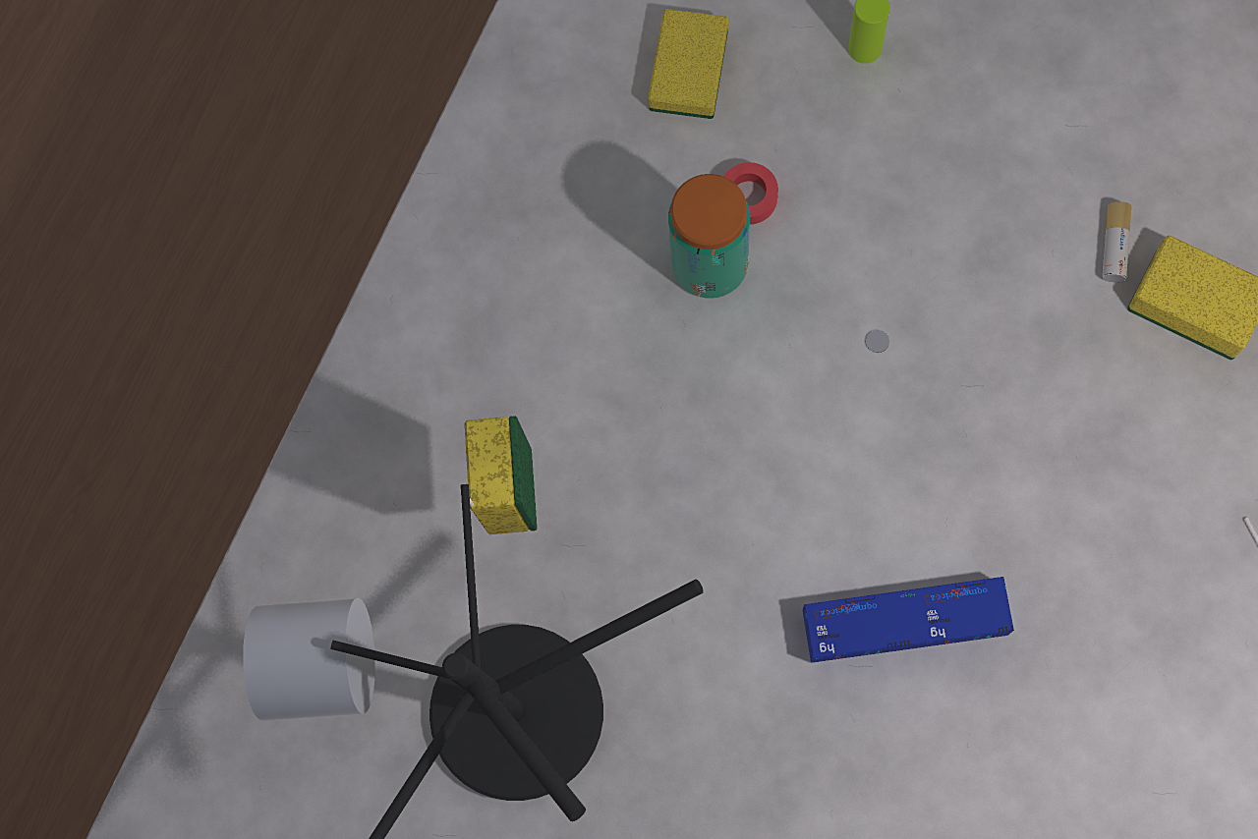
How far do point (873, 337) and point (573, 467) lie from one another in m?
0.293

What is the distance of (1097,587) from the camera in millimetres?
1470

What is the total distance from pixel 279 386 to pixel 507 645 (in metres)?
0.932

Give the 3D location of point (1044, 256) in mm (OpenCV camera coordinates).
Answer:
(376, -147, 1548)

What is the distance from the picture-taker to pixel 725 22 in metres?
1.596

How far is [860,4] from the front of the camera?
1.533 meters

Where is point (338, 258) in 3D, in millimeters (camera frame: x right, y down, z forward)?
(-397, -220, 2336)

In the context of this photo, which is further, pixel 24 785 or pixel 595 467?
pixel 24 785

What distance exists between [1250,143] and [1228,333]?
0.203 meters

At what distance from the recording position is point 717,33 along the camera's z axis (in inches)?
62.74

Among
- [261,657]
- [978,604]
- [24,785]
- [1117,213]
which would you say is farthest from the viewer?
[24,785]

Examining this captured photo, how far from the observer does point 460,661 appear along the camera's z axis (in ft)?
3.707

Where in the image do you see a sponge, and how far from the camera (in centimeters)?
[1198,298], 149.0 centimeters

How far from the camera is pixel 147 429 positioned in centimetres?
228.9

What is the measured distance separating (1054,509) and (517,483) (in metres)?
0.498

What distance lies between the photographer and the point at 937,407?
1.518 m

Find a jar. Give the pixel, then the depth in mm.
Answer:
(709, 236), 1425 mm

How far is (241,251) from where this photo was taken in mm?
2347

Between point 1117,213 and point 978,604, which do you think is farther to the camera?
point 1117,213
